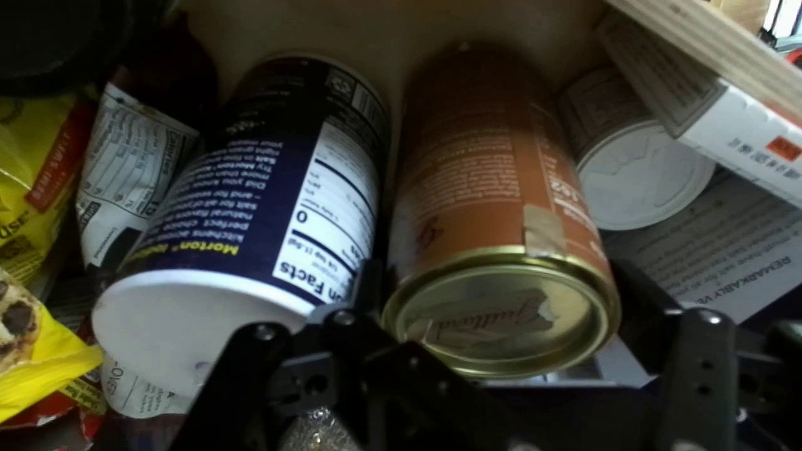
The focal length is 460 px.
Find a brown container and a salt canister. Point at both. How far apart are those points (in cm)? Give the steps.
Brown container: pixel (483, 168), depth ≈ 15.0 cm
Salt canister: pixel (269, 168), depth ≈ 15.8 cm
Gap in the image plane ≈ 7.2 cm
Depth gap = 15.8 − 15.0 = 0.8 cm
Distance = √(gap in the image plane² + depth gap²) = √(7.2² + 0.8²) = 7.2 cm
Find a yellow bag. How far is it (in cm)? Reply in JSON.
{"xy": [38, 162], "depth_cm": 15.7}
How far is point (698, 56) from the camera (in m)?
0.14
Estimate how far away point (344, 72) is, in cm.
21.3
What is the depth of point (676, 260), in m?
0.22
